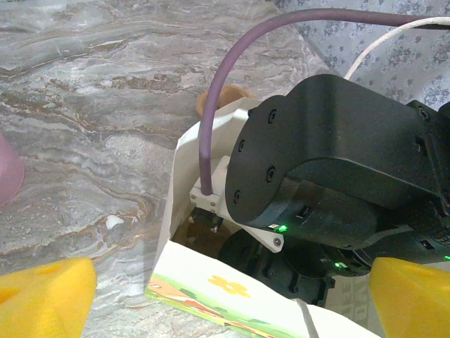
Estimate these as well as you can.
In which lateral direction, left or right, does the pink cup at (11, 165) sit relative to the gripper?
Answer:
left
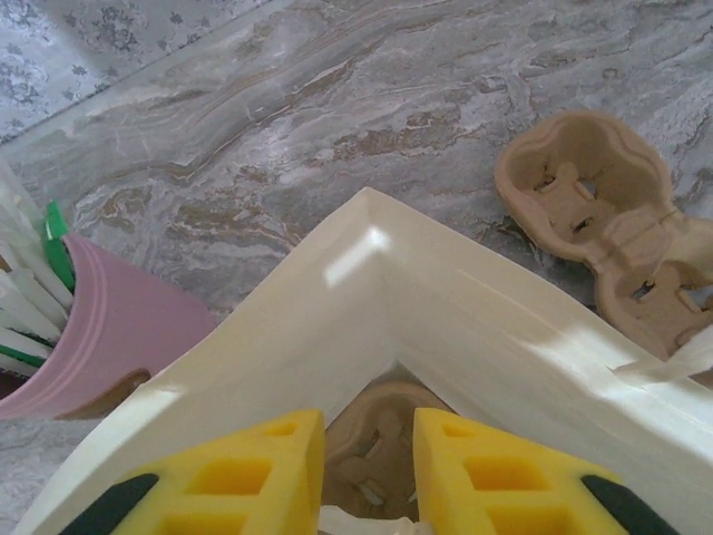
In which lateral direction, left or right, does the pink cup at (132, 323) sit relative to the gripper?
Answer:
left
